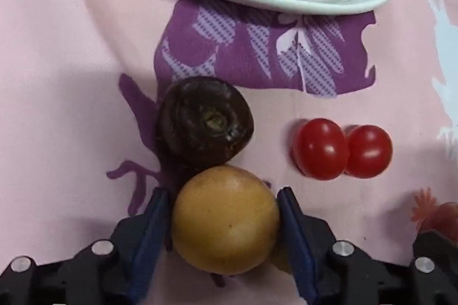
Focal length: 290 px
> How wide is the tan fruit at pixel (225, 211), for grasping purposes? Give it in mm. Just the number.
42
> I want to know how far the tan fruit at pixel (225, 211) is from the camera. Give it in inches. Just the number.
4.0
